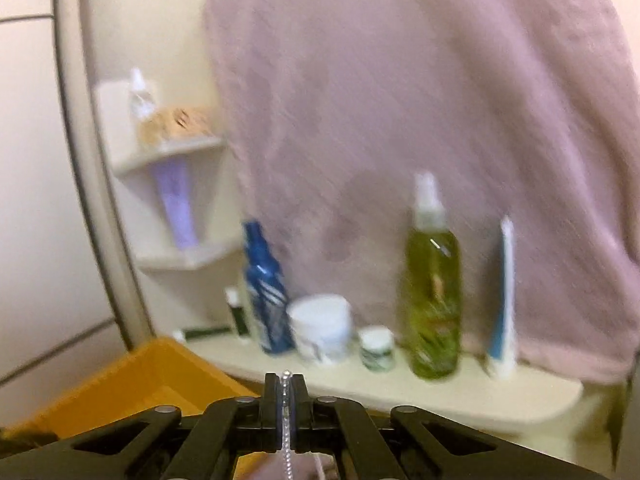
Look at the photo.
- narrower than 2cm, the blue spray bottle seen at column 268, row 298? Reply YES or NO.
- NO
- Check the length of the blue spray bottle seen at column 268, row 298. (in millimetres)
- 153mm
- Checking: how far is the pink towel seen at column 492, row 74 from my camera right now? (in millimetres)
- 214mm
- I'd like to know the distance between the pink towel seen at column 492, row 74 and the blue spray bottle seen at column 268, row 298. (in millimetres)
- 313mm
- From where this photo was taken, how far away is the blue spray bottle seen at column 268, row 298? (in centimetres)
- 39.7cm
